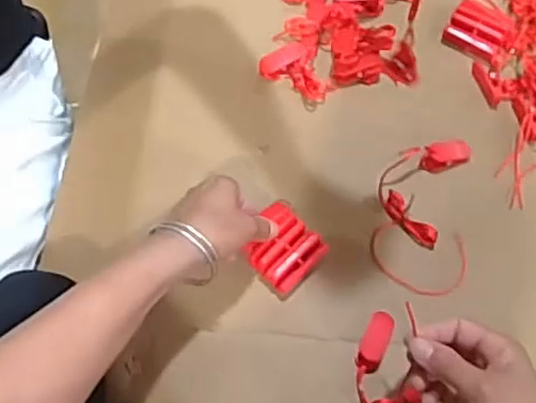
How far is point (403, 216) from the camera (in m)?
0.596
